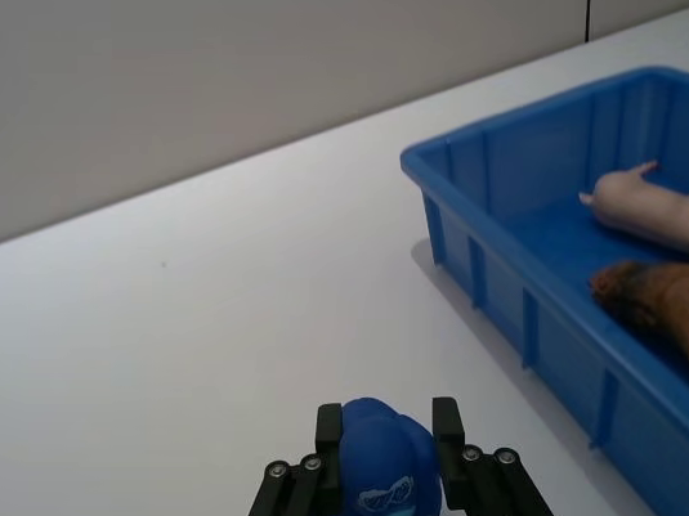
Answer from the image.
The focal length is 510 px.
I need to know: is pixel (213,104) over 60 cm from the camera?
no
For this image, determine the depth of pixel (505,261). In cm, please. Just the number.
18.9
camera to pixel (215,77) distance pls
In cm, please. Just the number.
43.7
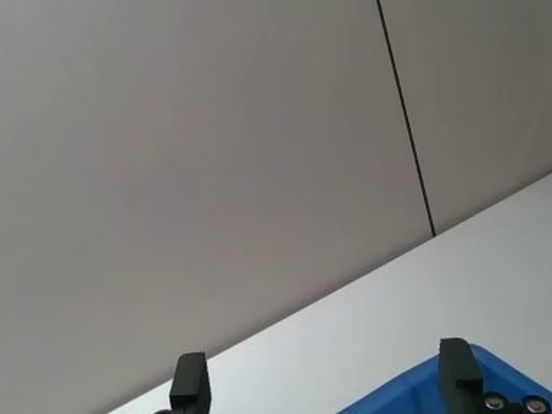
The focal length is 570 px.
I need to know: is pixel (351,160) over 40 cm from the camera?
yes
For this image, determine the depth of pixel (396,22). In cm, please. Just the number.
57.1
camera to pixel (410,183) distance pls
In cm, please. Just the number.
61.7
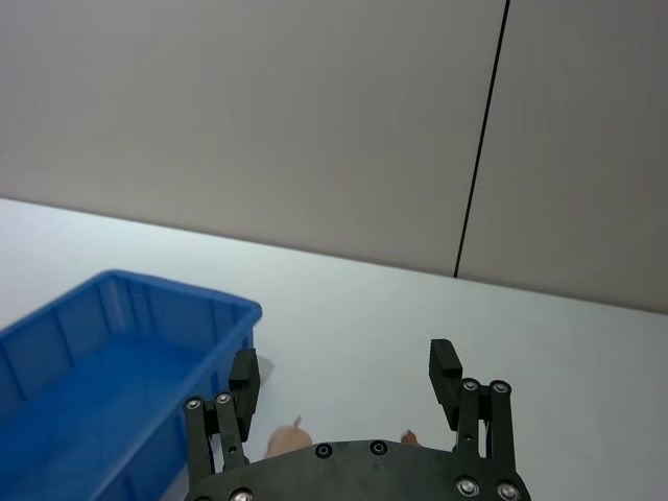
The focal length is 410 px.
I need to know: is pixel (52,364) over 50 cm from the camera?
no
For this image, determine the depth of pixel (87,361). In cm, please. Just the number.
38.7
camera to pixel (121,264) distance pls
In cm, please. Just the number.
56.2
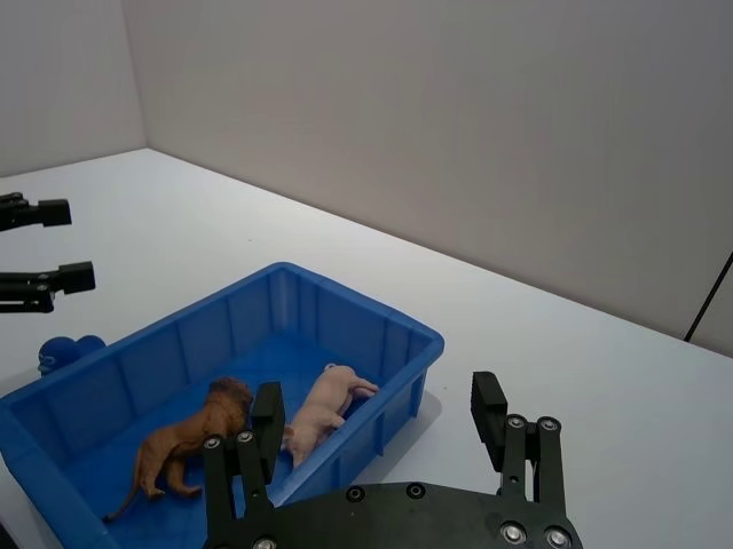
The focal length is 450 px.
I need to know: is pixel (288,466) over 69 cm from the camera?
no
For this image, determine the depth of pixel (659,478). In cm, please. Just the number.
32.6
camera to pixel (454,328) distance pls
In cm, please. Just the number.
46.5
